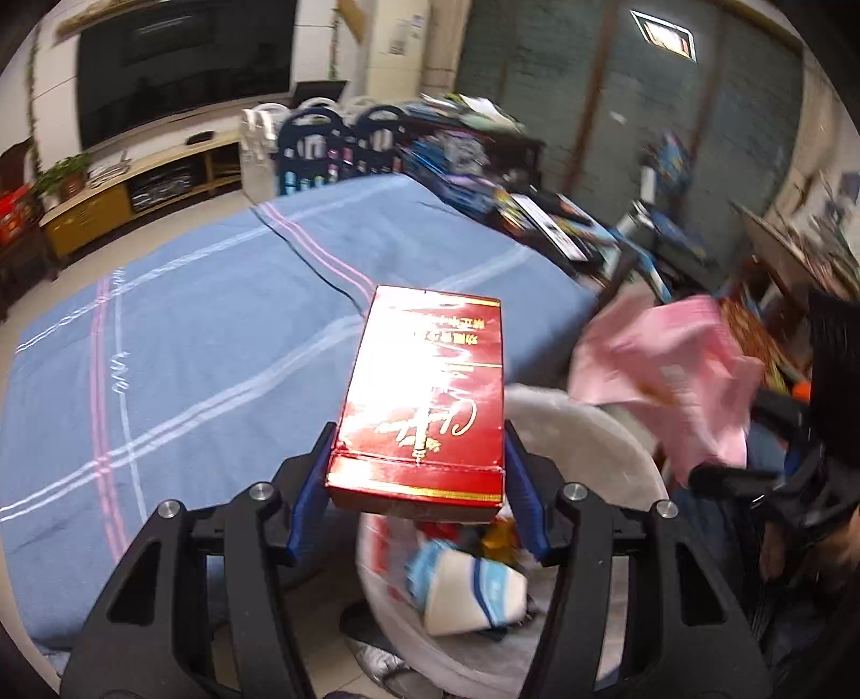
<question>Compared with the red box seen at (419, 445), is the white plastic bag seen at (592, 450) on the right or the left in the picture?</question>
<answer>right</answer>
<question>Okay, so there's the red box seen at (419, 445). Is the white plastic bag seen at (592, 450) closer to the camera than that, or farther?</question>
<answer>farther</answer>
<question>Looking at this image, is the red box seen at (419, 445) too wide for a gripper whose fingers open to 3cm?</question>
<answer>yes</answer>
